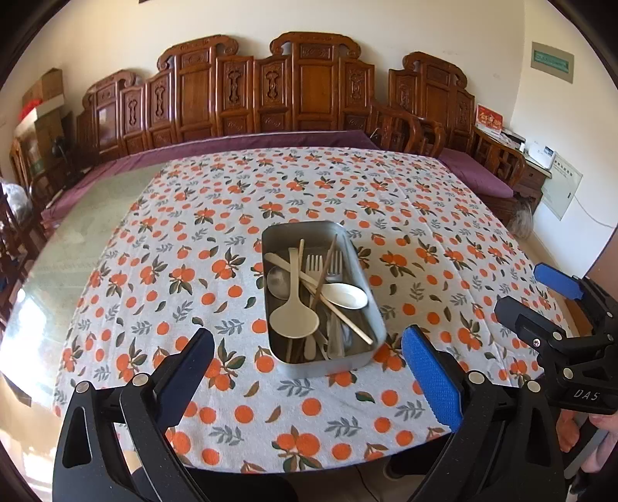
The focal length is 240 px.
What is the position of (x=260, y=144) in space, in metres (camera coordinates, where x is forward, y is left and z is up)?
(1.034, 0.234, 0.572)

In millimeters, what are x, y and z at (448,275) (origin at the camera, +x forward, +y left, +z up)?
(361, -242, -22)

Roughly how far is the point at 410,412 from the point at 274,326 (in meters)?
0.19

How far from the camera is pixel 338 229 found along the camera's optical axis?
0.35m

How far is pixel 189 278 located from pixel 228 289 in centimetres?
7.2

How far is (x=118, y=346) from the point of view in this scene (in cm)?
24.3

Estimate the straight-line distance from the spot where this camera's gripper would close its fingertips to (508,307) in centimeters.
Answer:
12.7

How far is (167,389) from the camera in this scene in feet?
0.21

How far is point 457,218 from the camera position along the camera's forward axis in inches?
19.19

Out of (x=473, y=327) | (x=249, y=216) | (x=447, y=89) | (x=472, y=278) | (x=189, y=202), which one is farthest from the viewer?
(x=447, y=89)

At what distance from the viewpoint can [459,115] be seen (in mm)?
1166

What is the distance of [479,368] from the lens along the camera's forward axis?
0.24 meters

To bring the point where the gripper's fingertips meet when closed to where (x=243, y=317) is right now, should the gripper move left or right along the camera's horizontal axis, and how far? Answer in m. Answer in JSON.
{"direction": "left", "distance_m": 0.086}

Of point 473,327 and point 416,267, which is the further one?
point 416,267

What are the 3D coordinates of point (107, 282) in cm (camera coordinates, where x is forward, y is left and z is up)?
(31.5, 36.6, -3.6)

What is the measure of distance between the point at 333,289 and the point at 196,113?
1.39m

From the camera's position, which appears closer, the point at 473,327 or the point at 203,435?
the point at 203,435

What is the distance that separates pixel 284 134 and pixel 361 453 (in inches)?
52.04

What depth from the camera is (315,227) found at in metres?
0.36

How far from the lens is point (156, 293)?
311mm

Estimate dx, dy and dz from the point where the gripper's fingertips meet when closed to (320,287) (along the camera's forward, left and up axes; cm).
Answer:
(17.3, -1.5, 0.3)

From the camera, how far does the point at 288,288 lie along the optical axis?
12.17 inches

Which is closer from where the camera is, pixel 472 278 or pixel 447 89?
pixel 472 278

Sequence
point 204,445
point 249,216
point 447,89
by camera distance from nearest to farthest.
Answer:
point 204,445 → point 249,216 → point 447,89

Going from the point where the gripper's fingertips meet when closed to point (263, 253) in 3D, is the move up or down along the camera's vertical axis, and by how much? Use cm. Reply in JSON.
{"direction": "up", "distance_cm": 4.6}

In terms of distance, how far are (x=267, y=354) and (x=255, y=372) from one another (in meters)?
0.03

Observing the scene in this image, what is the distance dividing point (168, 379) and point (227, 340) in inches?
8.52
